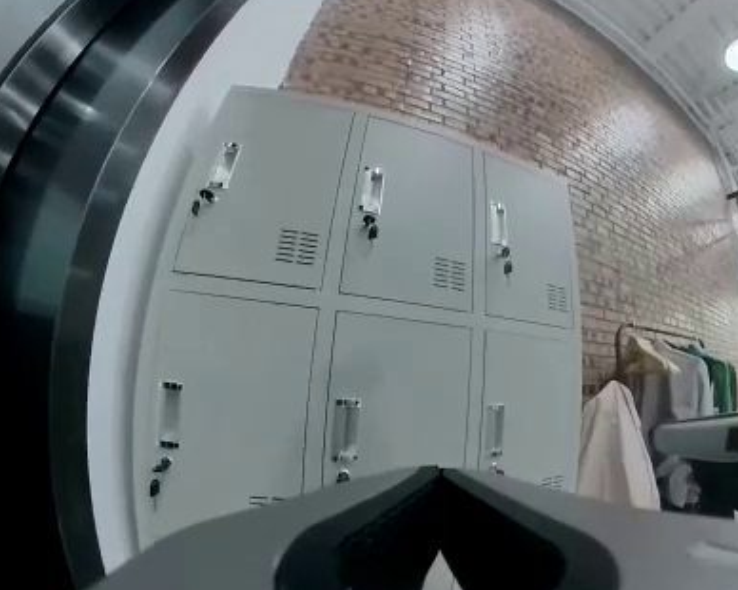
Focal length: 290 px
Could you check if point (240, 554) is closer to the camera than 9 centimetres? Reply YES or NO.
YES
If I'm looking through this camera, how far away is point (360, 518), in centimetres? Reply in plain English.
The camera sees point (360, 518) at a depth of 6.2 centimetres.
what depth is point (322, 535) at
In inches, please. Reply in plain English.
Seen from the camera, point (322, 535) lies at a depth of 2.1 inches.
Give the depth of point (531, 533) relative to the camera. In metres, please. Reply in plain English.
Relative to the camera, point (531, 533) sits at a depth of 0.048 metres.
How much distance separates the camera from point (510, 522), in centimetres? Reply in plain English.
The camera is separated from point (510, 522) by 5.5 centimetres.
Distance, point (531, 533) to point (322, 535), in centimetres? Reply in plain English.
The distance separating point (531, 533) and point (322, 535) is roughly 5.1 centimetres.
